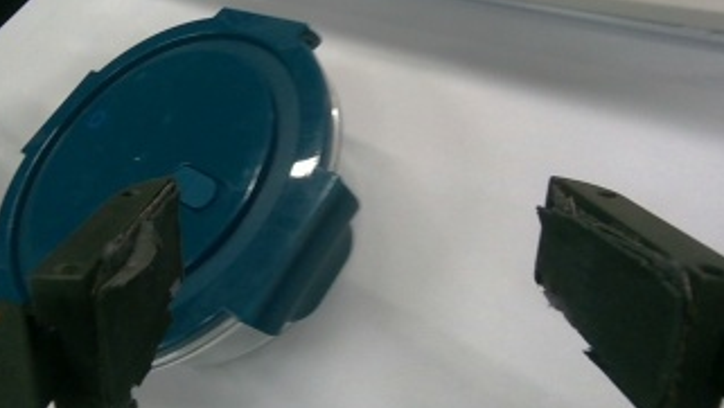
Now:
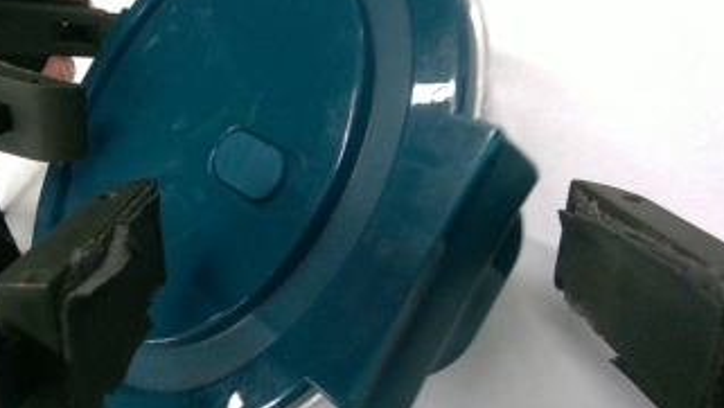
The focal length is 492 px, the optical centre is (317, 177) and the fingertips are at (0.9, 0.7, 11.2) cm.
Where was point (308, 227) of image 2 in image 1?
[226, 224]
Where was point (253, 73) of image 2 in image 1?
[196, 129]
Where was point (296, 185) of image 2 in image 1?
[223, 201]
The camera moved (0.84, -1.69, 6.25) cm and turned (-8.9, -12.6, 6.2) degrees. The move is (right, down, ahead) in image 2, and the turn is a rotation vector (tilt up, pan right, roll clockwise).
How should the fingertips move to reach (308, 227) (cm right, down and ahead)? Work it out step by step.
Same point in image 1: (226, 224)
Lens distortion: small
Without the rotation = (226, 224) rotated by (8.9, 12.6, -6.2) degrees = (337, 151)
Parallax in y = 151 - 227 = -76 px
Pixels from centre = 151 - 177 = -26 px
Depth = (focal length * move down - pixels from centre * move ahead) / parallax = (492 * (-1.69) - (-26) * 6.25) / (-76) = (-831.48 - (-162.5)) / (-76) = -668.98 / (-76) = 8.8 cm
Right of the camera = (x - centre x) * depth / focal length = (308 - 317) * 8.8 / 492 = -0.2 cm
Down from the camera = (y - centre y) * depth / focal length = (227 - 177) * 8.8 / 492 = 0.9 cm
From the fingertips = (right, down, depth) - fingertips = (-0.2, 0.9, 8.8) - (0.9, 0.7, 11.2) = (-1.1, 0.2, -2.4) cm
Is that point where the fingertips would close? yes
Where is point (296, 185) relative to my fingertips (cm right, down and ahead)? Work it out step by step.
Same point in image 1: (223, 201)
Lens distortion: small
Without the rotation = (223, 201) rotated by (8.9, 12.6, -6.2) degrees = (331, 129)
Parallax in y = 129 - 185 = -56 px
Pixels from centre = 129 - 177 = -48 px
Depth = (focal length * move down - pixels from centre * move ahead) / parallax = (492 * (-1.69) - (-48) * 6.25) / (-56) = (-831.48 - (-300)) / (-56) = -531.48 / (-56) = 9.5 cm
Right of the camera = (x - centre x) * depth / focal length = (296 - 317) * 9.5 / 492 = -0.4 cm
Down from the camera = (y - centre y) * depth / focal length = (185 - 177) * 9.5 / 492 = 0.2 cm
From the fingertips = (right, down, depth) - fingertips = (-0.4, 0.2, 9.5) - (0.9, 0.7, 11.2) = (-1.3, -0.5, -1.7) cm
Is that point where the fingertips would close? yes
